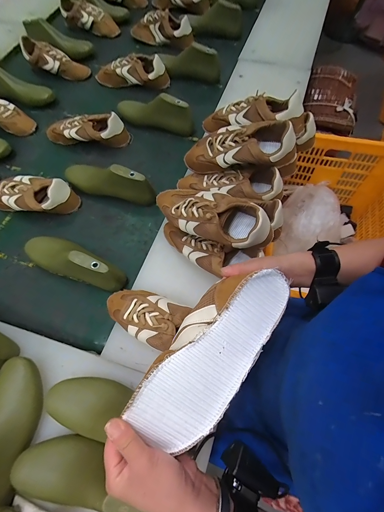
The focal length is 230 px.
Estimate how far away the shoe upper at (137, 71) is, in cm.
79.2
